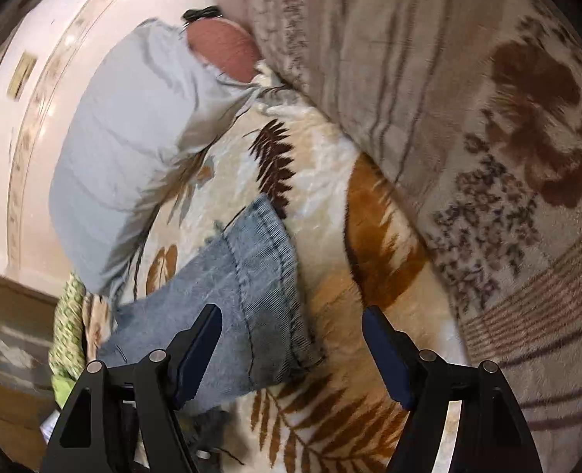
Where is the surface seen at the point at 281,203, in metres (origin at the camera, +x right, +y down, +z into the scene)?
(-0.009, -0.033, 0.240)

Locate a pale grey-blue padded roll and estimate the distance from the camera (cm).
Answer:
[129, 145], 33.4 cm

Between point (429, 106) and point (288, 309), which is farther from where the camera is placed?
point (288, 309)

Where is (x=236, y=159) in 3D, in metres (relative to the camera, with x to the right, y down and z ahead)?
(-0.076, -0.107, 0.317)

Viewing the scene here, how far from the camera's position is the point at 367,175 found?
0.189 metres

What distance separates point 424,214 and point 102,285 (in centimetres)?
64.7

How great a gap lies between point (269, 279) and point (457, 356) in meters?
0.159

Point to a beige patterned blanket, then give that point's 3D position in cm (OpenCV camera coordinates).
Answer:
(459, 133), at (7.0, -4.4, 7.5)

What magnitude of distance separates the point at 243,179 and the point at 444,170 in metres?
0.241

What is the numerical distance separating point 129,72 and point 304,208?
1.436 ft

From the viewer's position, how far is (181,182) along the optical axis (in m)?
0.414

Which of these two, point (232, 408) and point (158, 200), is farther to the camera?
point (158, 200)

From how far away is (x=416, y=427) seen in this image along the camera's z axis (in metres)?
0.041

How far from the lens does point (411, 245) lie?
0.148 metres

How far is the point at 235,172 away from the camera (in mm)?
308

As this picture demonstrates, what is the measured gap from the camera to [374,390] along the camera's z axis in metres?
0.123

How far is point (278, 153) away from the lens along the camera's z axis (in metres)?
0.269

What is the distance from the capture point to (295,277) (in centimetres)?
19.1

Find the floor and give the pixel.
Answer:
[9,335]

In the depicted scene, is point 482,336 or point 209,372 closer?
point 482,336

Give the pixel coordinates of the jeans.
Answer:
(262,280)
